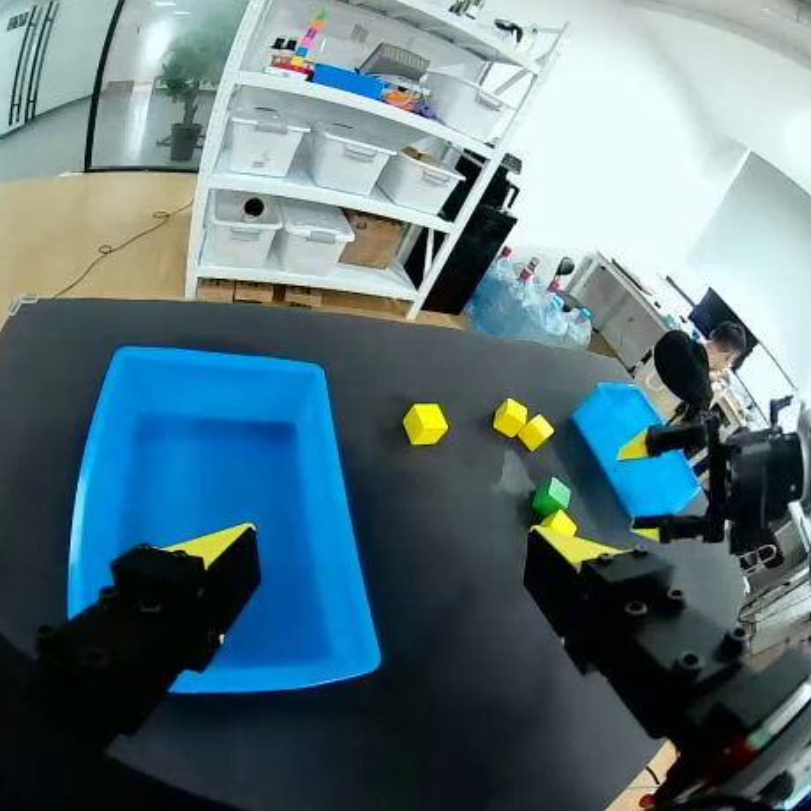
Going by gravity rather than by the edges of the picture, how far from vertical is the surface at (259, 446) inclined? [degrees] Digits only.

89

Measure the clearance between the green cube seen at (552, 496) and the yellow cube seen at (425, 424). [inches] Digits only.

5.0

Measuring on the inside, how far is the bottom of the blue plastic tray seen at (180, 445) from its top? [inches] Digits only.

2.7

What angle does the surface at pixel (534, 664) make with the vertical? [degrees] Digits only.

90

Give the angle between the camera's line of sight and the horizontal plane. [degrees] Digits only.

42

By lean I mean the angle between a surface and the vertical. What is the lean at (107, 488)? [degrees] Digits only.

3

